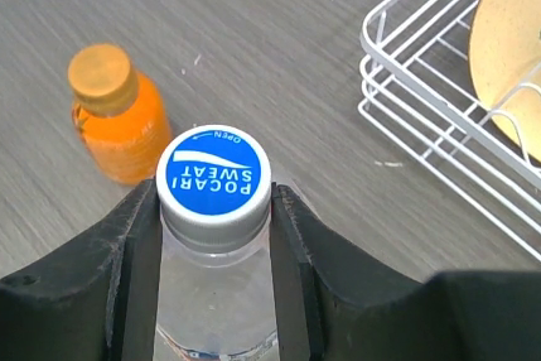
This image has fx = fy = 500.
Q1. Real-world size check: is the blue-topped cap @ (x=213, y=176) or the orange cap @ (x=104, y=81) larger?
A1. The orange cap

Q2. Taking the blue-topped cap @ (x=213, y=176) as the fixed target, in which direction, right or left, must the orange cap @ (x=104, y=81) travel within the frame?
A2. Right

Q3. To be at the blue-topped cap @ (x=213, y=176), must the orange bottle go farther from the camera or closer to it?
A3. Closer

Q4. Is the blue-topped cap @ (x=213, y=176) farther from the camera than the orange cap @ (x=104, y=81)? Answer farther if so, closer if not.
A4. Closer

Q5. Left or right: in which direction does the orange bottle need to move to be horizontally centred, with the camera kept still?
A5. Right

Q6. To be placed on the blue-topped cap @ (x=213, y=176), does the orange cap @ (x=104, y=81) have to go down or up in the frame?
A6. Down

